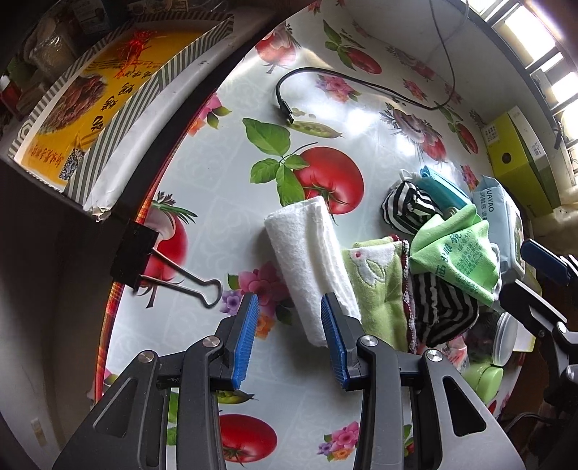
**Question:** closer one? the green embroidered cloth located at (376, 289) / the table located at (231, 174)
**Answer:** green embroidered cloth

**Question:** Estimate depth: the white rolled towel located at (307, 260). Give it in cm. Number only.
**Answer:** 14.9

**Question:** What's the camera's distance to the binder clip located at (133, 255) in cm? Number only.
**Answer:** 14.6

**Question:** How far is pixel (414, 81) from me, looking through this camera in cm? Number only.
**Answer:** 27.6

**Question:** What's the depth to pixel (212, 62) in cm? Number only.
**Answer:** 20.4

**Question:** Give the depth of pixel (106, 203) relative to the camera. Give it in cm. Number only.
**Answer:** 15.3

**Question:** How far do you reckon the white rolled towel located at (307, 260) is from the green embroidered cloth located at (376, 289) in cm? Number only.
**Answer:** 5.3

